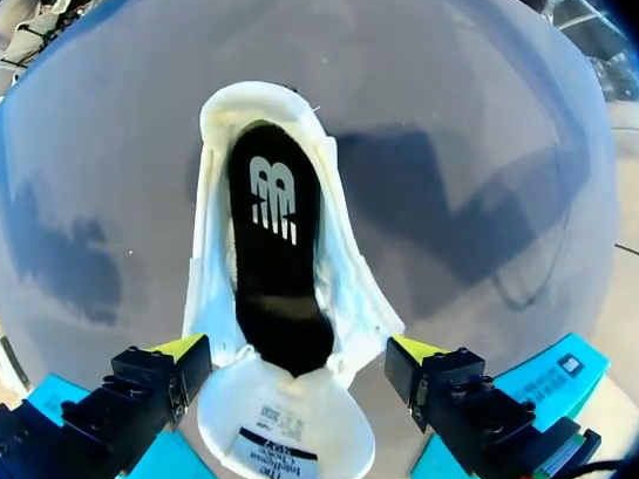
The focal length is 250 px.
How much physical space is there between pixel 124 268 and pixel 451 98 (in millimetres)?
376

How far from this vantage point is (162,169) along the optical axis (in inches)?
7.29

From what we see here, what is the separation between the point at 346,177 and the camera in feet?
0.66

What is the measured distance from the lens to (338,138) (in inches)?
7.61

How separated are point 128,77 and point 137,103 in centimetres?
4.3

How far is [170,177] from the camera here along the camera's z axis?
188 millimetres

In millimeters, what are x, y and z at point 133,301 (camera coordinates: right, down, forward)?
(-201, 67, 207)

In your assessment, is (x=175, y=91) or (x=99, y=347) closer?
(x=175, y=91)

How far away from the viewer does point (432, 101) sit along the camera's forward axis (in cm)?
19.1

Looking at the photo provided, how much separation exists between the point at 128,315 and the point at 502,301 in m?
0.45

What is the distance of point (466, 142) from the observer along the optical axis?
20.0cm

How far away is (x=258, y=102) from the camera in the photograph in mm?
80

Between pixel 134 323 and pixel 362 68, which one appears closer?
pixel 362 68

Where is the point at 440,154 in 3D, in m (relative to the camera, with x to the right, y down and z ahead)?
(0.113, -0.079, 0.201)

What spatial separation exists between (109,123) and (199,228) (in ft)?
0.65

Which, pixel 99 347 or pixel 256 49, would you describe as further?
pixel 99 347

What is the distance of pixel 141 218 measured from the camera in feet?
0.63
